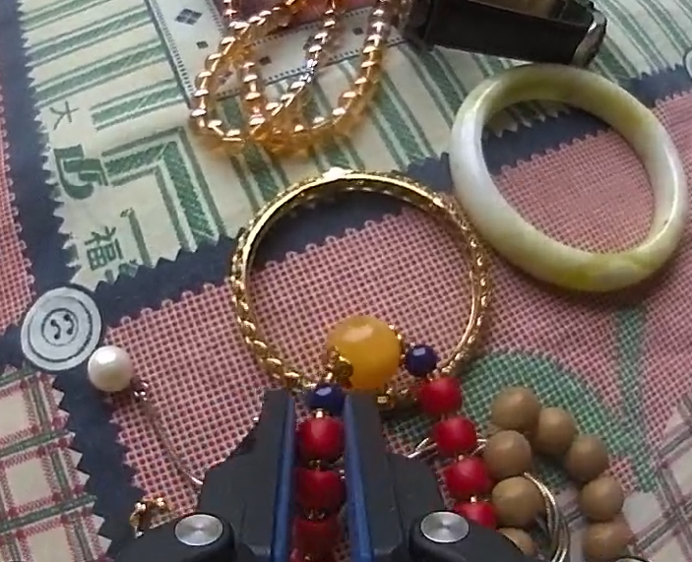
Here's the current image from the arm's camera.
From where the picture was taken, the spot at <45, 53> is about 186 millimeters away.
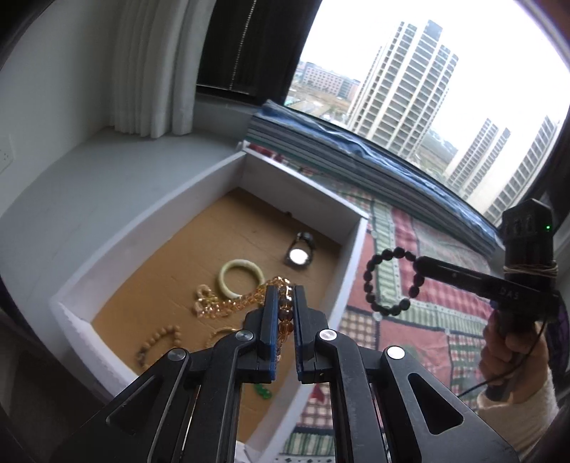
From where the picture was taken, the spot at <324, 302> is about 361 millimeters away.
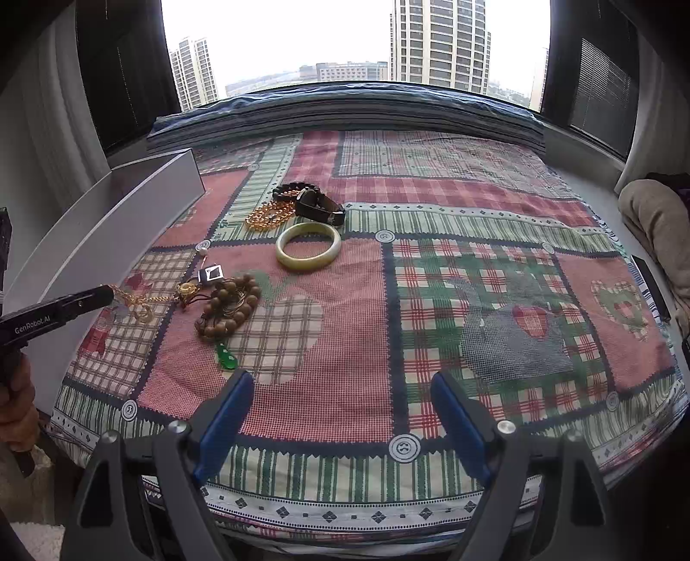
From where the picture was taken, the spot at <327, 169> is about 438 millimeters away.
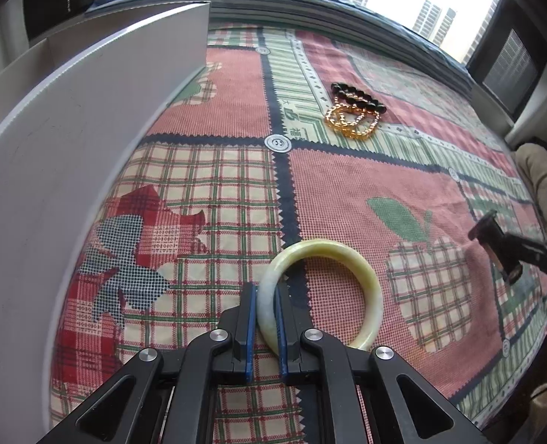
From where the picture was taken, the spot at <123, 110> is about 125 millimeters away.
